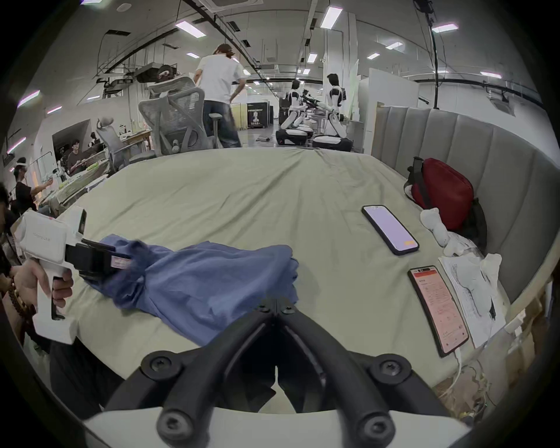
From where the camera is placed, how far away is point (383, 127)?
0.734 m

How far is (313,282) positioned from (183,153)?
1.229 meters

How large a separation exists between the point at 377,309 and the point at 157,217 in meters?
0.493

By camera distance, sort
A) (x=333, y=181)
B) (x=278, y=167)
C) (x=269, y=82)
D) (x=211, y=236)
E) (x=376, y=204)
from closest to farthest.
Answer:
(x=211, y=236) < (x=376, y=204) < (x=333, y=181) < (x=278, y=167) < (x=269, y=82)

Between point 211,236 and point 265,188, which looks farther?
point 265,188

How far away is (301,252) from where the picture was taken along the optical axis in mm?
274

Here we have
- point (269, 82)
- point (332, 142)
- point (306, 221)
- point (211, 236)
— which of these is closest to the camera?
point (211, 236)

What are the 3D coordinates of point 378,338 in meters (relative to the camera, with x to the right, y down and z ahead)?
(0.123, 0.143, 0.152)

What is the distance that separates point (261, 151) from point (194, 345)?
93.6 cm

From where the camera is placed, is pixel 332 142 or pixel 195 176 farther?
pixel 332 142

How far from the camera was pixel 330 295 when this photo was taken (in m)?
0.210

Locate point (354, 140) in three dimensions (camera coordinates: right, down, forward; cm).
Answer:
(159.8, -179.7, 304.3)

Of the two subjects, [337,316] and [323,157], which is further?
[323,157]

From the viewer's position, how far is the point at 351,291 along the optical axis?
21.1 centimetres

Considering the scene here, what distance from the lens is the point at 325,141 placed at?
2564mm

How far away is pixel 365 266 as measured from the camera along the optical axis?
247 mm

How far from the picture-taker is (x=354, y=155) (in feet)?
2.964

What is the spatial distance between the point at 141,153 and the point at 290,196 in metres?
2.344

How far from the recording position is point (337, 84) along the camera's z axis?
2063mm

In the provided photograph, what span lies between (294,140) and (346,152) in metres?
2.816

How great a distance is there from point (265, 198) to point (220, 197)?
0.403ft

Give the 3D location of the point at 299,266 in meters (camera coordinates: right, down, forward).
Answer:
(0.031, 0.065, 0.251)

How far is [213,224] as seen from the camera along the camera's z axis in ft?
1.077
